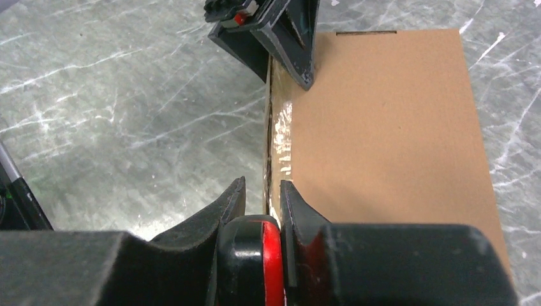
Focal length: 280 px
[request] How far does the camera sit from pixel x=64, y=172?
(A) 31.8 centimeters (B) 64.6 centimeters
[reply] A
[request] How far does the camera sit from pixel x=74, y=187?
(A) 16.2 centimeters (B) 31.2 centimeters
[reply] B
[request] How far does the camera sit from pixel x=382, y=234?
(A) 2.3 centimeters (B) 3.3 centimeters (C) 1.2 centimeters (D) 1.6 centimeters
[reply] B
[request] How far does the camera sit from pixel x=475, y=50?
(A) 19.5 centimeters (B) 33.0 centimeters (C) 6.8 centimeters (D) 11.6 centimeters
[reply] B
[request] How far does the camera sit from pixel x=520, y=116?
(A) 30.3 centimeters (B) 16.9 centimeters
[reply] A
[request] How far does the camera sit from pixel x=408, y=162?
(A) 11.3 centimeters (B) 23.3 centimeters (C) 16.2 centimeters (D) 7.9 centimeters
[reply] B
